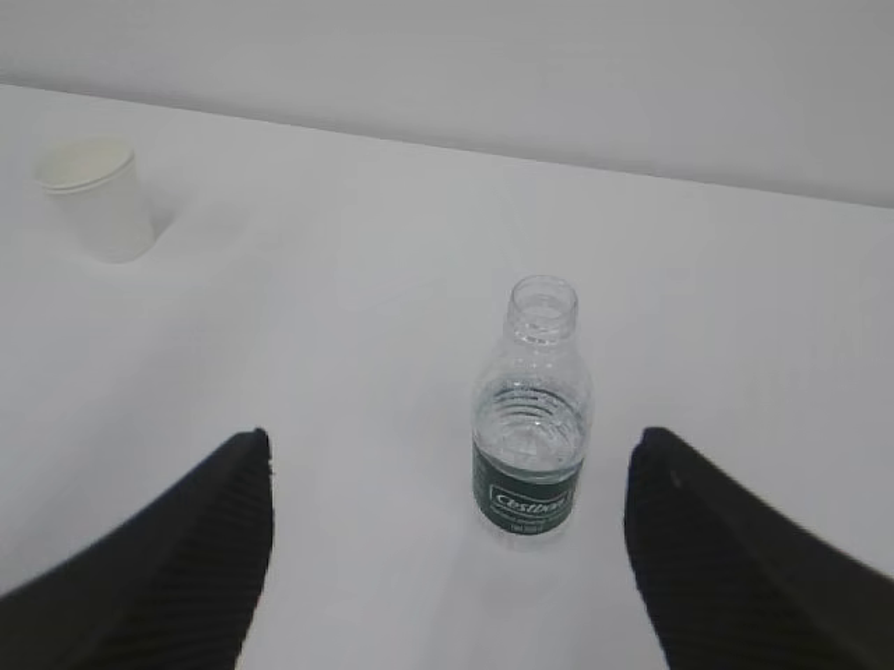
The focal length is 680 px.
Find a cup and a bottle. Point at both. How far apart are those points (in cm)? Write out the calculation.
Cup: pixel (98, 197), depth ~ 52.2 cm
Bottle: pixel (532, 413), depth ~ 31.7 cm
Difference in the image plane ~ 33.2 cm
Depth difference = 52.2 - 31.7 = 20.5 cm
Straight-line distance = sqrt(difference in the image plane**2 + depth difference**2) = sqrt(33.2**2 + 20.5**2) = 39.0 cm
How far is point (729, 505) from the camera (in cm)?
8.9
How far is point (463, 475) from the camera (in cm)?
42.3
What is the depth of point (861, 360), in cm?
47.5
